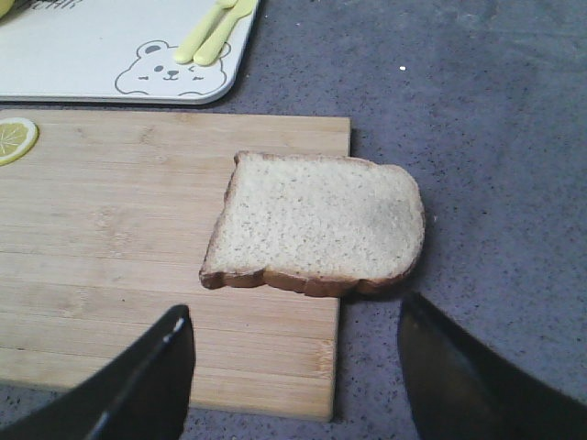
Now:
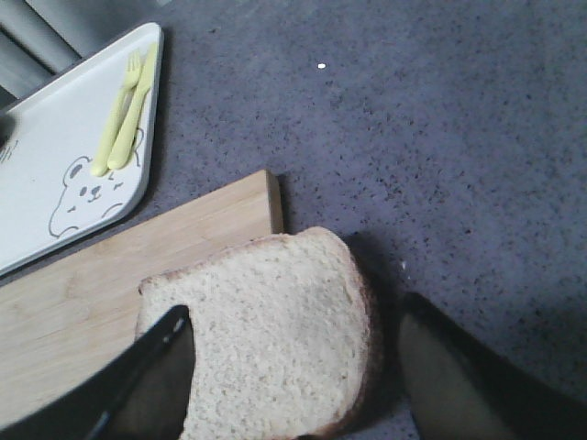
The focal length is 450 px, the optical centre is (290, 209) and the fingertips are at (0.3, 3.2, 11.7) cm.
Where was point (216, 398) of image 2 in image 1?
[298, 242]
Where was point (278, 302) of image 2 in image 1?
[357, 201]
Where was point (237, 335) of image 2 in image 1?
[320, 211]
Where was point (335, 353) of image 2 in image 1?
[395, 242]
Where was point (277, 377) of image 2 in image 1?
[349, 243]
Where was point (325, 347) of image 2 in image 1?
[388, 237]
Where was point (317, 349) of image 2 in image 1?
[383, 236]
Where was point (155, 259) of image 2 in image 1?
[237, 144]
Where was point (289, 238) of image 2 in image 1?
[373, 165]
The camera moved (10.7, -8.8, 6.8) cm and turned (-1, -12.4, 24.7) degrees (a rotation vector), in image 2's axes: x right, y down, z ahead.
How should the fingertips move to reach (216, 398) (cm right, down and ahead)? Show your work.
In image 1: (298, 242)
Lens distortion: small
With the camera's turn undone = (298, 242) rotated by (1, 12.4, -24.7) degrees = (406, 208)
Parallax in x = 406 - 216 = 190 px
Pixels from centre = 406 - 290 = 116 px
Depth = (focal length * move right - pixels from centre * move ahead) / parallax = (450 * 10.7 - 116 * 6.8) / 190 = (4815 - 788.8) / 190 = 4026.2 / 190 = 21.2 cm
Right of the camera = (x - centre x) * depth / focal length = (216 - 290) * 21.2 / 450 = -3.5 cm
Down from the camera = (y - centre y) * depth / focal length = (398 - 209) * 21.2 / 450 = 8.9 cm
From the fingertips = (right, down, depth) - fingertips = (-3.5, 8.9, 21.2) - (0.3, 3.2, 11.7) = (-3.8, 5.7, 9.5) cm
If I closed now, would that point be between the fingertips? no
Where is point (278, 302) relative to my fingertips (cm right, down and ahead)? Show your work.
In image 1: (357, 201)
Lens distortion: small
With the camera's turn undone = (357, 201) rotated by (1, 12.4, -24.7) degrees = (446, 142)
Parallax in x = 446 - 278 = 168 px
Pixels from centre = 446 - 290 = 156 px
Depth = (focal length * move right - pixels from centre * move ahead) / parallax = (450 * 10.7 - 156 * 6.8) / 168 = (4815 - 1060.8) / 168 = 3754.2 / 168 = 22.3 cm
Right of the camera = (x - centre x) * depth / focal length = (278 - 290) * 22.3 / 450 = -0.6 cm
Down from the camera = (y - centre y) * depth / focal length = (302 - 209) * 22.3 / 450 = 4.6 cm
From the fingertips = (right, down, depth) - fingertips = (-0.6, 4.6, 22.3) - (0.3, 3.2, 11.7) = (-0.9, 1.4, 10.6) cm
If I closed now, would that point be between the fingertips? no
